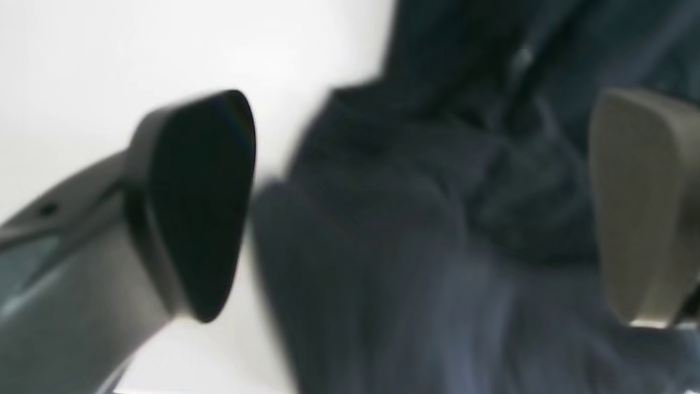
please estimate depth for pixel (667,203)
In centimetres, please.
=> approx. 7.0cm
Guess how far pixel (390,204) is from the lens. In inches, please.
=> approx. 9.4in
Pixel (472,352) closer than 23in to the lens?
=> yes
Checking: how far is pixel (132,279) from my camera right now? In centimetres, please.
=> approx. 8.3cm
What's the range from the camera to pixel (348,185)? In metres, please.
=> approx. 0.239m
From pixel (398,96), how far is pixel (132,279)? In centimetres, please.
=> approx. 16.7cm
